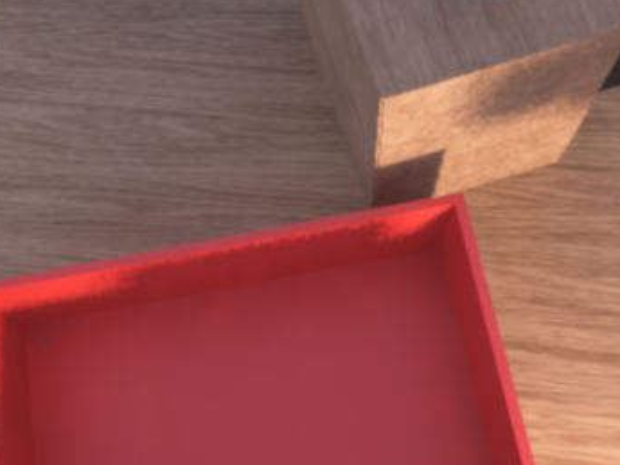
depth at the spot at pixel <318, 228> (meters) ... 0.96
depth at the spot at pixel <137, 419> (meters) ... 1.06
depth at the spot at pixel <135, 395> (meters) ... 1.07
